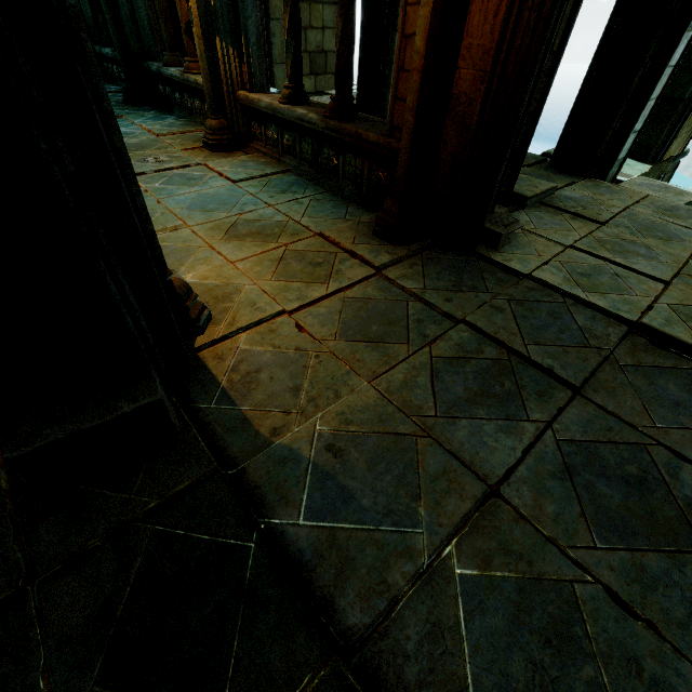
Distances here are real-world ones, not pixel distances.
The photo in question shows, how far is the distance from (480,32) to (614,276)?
2.34 meters

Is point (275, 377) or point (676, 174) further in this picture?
point (676, 174)

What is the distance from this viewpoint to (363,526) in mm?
1545

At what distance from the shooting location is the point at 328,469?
1.73 meters

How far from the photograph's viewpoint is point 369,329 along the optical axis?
8.63ft

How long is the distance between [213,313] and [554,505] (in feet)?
7.94

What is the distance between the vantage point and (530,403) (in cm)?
215

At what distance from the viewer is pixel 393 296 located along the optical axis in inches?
116

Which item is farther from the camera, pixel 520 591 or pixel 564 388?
pixel 564 388

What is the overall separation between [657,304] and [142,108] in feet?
32.0

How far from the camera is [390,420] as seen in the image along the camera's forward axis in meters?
1.96

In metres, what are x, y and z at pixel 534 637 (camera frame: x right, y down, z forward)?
(0.72, 1.12, 1.32)

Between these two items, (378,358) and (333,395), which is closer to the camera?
(333,395)

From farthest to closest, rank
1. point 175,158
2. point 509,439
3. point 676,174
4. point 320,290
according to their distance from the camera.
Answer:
point 676,174, point 175,158, point 320,290, point 509,439

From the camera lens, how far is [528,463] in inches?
73.0

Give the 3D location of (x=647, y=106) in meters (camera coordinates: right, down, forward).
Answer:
(4.17, -3.32, 4.80)

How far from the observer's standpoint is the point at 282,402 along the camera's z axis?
2061mm

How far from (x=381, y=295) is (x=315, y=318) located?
2.10 feet

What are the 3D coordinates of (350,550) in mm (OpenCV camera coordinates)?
(21, 870, 1470)

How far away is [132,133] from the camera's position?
611 cm

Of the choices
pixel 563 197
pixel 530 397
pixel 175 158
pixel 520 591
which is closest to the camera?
pixel 520 591

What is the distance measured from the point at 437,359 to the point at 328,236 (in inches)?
73.9

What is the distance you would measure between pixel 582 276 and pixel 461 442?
7.62 feet
